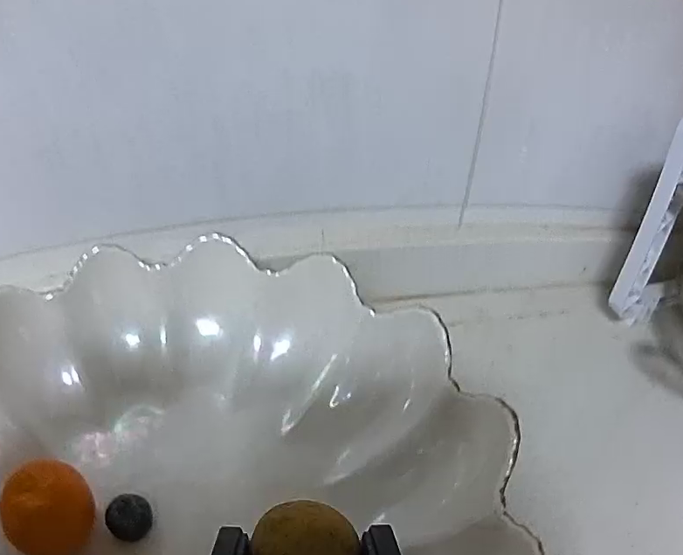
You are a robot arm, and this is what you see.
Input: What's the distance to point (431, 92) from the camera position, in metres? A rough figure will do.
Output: 0.30 metres
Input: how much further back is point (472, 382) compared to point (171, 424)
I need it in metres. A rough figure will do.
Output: 0.05 metres
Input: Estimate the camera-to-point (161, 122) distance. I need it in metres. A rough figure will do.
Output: 0.27 metres
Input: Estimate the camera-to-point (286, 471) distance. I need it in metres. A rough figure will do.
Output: 0.24 metres
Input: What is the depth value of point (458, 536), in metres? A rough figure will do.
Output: 0.18 metres
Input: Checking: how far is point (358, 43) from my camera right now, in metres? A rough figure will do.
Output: 0.27 metres
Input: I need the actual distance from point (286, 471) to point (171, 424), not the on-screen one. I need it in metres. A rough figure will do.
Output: 0.07 metres
